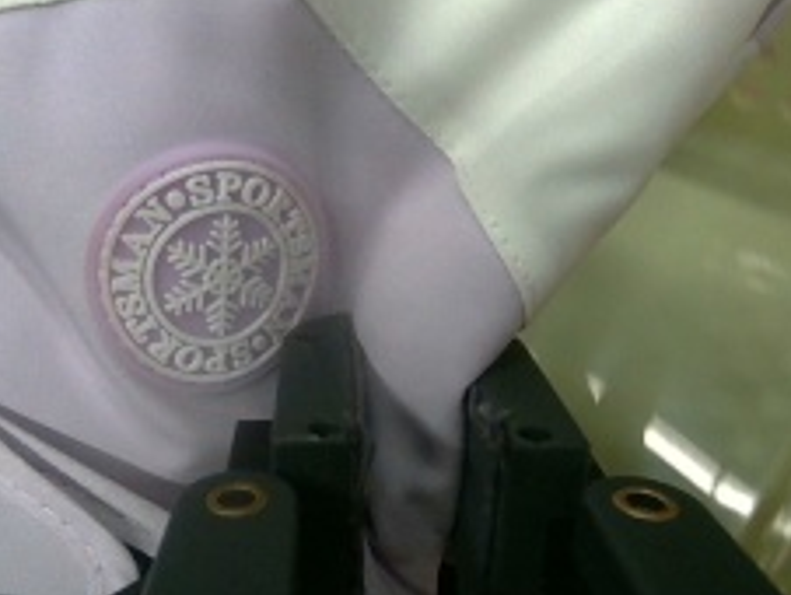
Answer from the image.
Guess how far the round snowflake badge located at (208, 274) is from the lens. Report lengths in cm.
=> 8.5 centimeters, roughly.
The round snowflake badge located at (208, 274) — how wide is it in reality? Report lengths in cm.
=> Best guess: 2.5 centimeters.
